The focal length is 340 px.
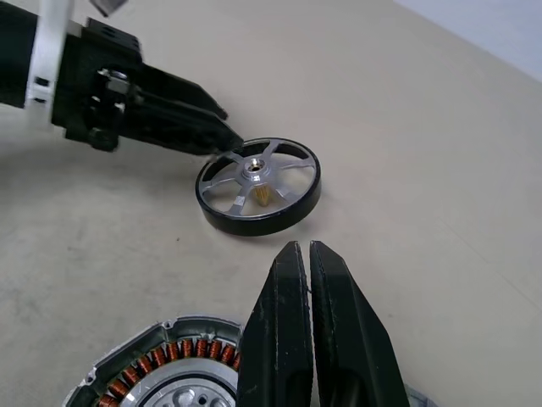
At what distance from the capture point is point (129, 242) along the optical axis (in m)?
0.17

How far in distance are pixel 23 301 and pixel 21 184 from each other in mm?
74

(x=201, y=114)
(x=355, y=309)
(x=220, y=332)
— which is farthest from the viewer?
(x=201, y=114)

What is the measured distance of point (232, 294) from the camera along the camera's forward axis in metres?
0.15

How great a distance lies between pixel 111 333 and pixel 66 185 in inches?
3.72

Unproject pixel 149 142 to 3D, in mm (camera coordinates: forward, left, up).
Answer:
(171, 60, 31)

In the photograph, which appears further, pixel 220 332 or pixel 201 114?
pixel 201 114

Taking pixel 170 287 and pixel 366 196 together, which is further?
pixel 366 196

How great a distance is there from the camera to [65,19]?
0.463 ft

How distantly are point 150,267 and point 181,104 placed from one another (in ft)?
0.27

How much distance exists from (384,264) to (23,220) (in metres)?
0.19

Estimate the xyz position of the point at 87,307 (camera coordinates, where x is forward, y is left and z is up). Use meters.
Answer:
(0.141, 0.077, -0.045)

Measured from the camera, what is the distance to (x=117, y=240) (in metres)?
0.17

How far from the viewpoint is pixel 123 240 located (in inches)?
6.54

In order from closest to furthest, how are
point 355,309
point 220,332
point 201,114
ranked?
point 355,309
point 220,332
point 201,114

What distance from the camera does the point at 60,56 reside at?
14.4 centimetres

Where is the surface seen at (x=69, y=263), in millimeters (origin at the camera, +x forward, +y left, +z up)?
(154, 92, -28)

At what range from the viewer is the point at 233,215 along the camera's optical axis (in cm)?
16.3

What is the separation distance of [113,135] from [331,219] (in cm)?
12.5

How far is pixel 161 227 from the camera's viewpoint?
174 millimetres

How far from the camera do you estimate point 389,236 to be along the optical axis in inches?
7.46
